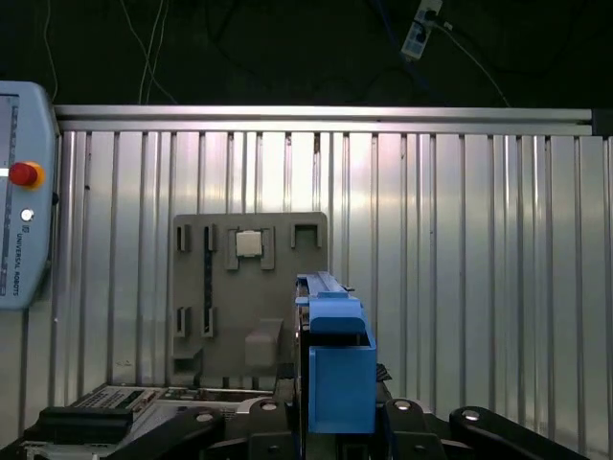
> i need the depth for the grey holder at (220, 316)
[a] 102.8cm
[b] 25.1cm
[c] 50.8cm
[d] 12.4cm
c
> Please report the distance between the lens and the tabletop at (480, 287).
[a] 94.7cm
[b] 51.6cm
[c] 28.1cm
b
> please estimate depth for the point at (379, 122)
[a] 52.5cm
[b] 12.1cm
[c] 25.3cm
a
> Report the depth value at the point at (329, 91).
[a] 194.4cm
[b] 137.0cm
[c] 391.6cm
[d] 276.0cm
b
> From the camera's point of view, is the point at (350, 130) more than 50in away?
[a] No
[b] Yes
a
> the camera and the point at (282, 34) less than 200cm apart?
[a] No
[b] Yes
b
